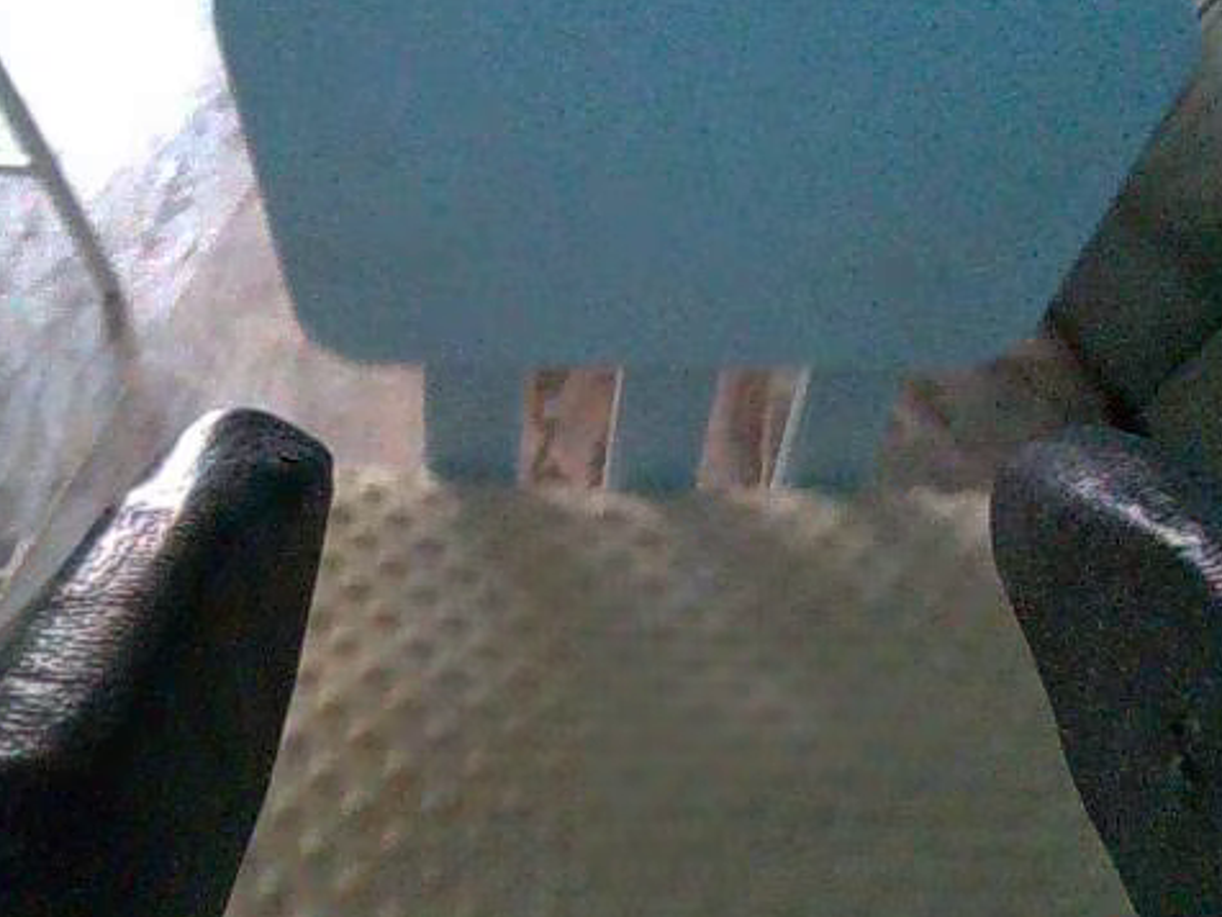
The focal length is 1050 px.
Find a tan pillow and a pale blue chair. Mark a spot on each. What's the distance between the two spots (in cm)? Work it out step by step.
Tan pillow: at (661, 756), depth ≈ 39.7 cm
Pale blue chair: at (704, 114), depth ≈ 38.9 cm
Gap across the image ≈ 24.2 cm
Depth gap = 39.7 - 38.9 = 0.8 cm
Straight-line distance = √(gap across the image² + depth gap²) = √(24.2² + 0.8²) = 24.2 cm
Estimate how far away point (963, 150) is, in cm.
41.3
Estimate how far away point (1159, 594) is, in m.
0.08
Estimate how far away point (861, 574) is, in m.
0.47
